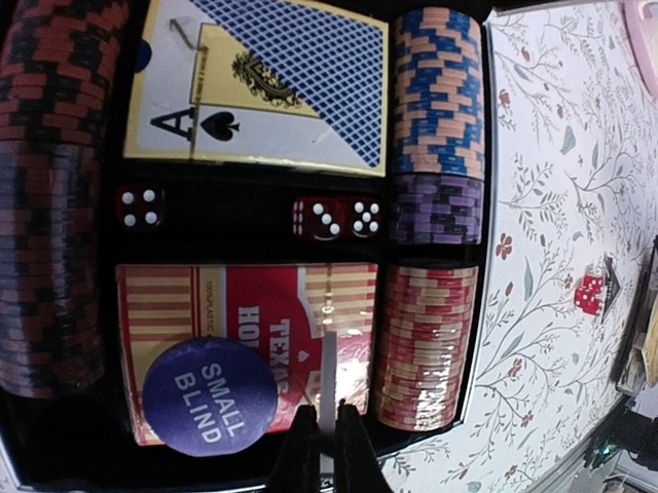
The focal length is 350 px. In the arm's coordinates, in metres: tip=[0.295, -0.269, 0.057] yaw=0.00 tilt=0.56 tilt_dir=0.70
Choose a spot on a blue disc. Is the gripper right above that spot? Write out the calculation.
Blue disc: at (211, 397)
Going straight down, the gripper lands at: (293, 379)
Gap right in the image ≈ -0.031 m
Gap up in the image ≈ 0.000 m
Image right, in the arm's axes = (cos(yaw), sin(yaw)) = (cos(0.00), sin(0.00)) = (1.000, 0.000)
Image up, in the arm's axes = (-sin(yaw), cos(yaw)) = (0.000, 1.000)
Move = gap right × image right + gap up × image up = -0.031 × (1.000, 0.000) + 0.000 × (0.000, 1.000) = (-0.031, 0.000) m
New position = tip + move = (0.295, -0.269) + (-0.031, 0.000) = (0.264, -0.269) m
Distance to move = √((-0.031)² + 0.000²) = 0.031 m
Lined up (within 0.02 m)? 0.031 ≥ 0.02, so no
